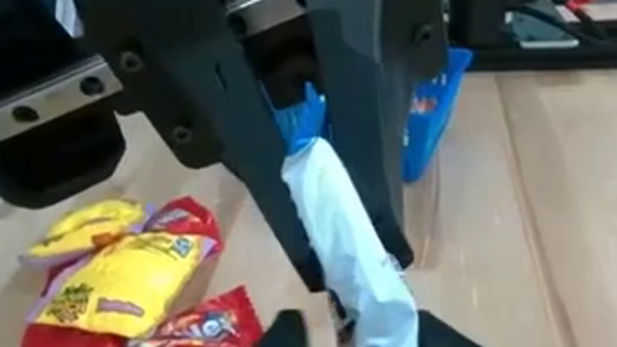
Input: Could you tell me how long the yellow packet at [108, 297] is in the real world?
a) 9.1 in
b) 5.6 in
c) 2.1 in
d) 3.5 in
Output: d
